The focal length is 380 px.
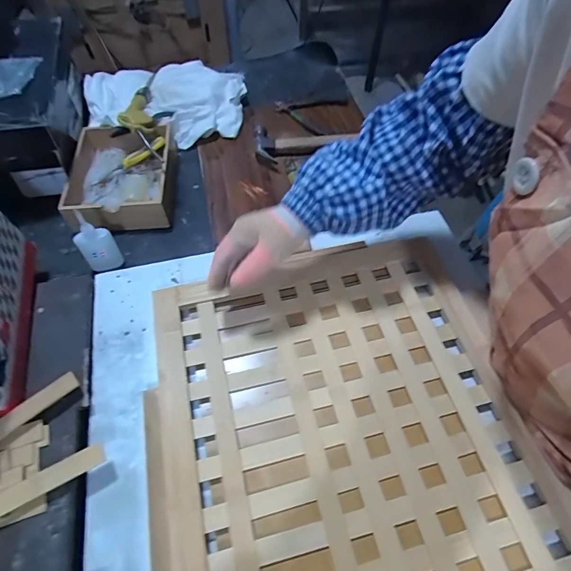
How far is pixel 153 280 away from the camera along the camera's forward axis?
547 millimetres

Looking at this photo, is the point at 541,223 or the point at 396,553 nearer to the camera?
the point at 541,223

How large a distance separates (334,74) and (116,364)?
0.772 meters

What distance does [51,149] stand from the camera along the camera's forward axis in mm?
560

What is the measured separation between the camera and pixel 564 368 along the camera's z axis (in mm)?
232

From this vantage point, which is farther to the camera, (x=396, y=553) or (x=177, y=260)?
(x=177, y=260)

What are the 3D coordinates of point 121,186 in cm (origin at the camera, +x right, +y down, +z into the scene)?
(-27.8, -16.8, 65.0)

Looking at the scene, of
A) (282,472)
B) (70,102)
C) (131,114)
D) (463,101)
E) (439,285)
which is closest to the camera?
(463,101)

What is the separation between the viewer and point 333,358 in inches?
18.32

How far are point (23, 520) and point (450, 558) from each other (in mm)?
408

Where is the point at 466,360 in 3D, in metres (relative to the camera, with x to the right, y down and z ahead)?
(0.218, 0.091, 0.461)

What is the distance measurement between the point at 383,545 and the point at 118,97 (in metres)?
0.878

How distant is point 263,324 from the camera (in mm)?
491

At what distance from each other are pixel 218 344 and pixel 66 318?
0.203m

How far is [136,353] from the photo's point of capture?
486 millimetres

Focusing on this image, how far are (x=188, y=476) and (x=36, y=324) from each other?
0.279m

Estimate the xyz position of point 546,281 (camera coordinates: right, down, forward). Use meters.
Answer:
(0.163, -0.003, 0.239)

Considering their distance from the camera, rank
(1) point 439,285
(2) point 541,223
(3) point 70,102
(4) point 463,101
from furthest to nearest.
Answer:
(3) point 70,102 > (1) point 439,285 > (4) point 463,101 > (2) point 541,223

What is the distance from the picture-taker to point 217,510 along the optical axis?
37.8 cm

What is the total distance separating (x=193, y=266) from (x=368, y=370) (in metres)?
0.287

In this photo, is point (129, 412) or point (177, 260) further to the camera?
point (177, 260)

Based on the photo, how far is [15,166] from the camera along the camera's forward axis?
0.558 metres

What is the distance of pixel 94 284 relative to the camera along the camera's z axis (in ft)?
1.755
